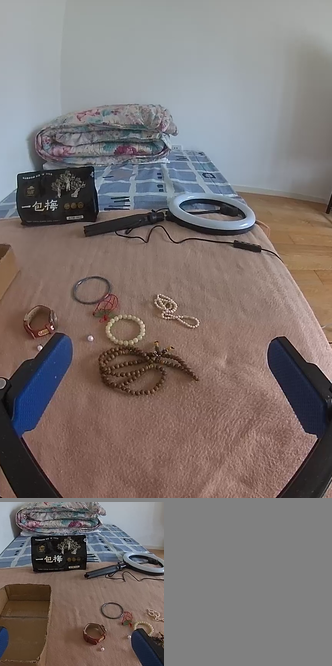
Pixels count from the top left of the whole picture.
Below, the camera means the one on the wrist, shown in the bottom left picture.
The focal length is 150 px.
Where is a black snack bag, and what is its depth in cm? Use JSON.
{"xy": [59, 553], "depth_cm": 61.7}
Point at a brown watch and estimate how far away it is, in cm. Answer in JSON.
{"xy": [94, 633], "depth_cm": 37.4}
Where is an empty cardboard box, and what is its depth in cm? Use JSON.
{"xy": [17, 624], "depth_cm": 39.4}
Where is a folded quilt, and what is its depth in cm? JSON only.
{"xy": [59, 514], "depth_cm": 112.0}
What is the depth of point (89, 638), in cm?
34.3
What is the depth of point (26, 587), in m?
0.462
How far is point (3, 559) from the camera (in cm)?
82.9
